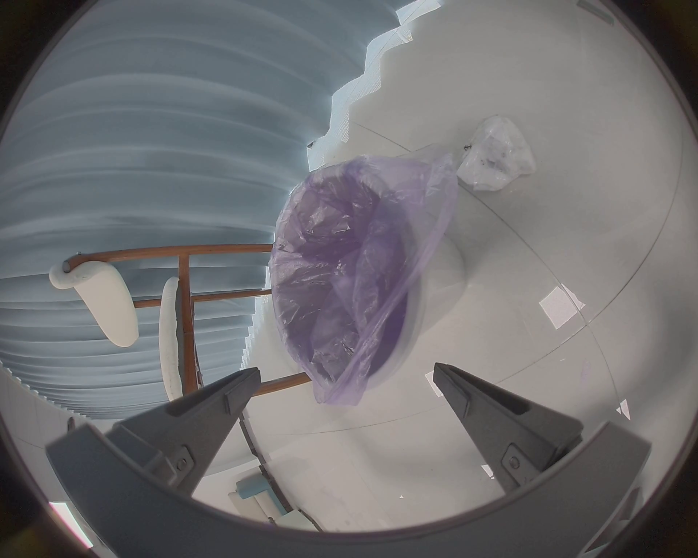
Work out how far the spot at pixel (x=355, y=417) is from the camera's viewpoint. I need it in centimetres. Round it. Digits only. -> 51
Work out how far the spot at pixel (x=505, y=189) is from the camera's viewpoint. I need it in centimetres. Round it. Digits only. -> 23
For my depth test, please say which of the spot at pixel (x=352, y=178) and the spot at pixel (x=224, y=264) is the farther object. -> spot at pixel (x=224, y=264)
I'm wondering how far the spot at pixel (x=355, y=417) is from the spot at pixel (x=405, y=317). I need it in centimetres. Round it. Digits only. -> 56
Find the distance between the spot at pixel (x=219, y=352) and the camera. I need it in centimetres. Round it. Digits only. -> 122
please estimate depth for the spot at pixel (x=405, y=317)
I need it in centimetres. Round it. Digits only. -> 12
